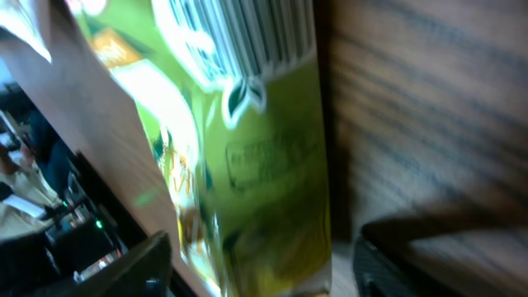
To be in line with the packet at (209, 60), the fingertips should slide 1 centimeter to the left.
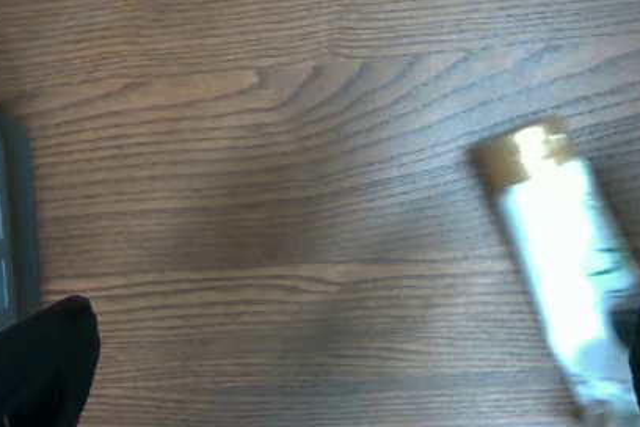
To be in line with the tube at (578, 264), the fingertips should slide 12 centimeters to the right.
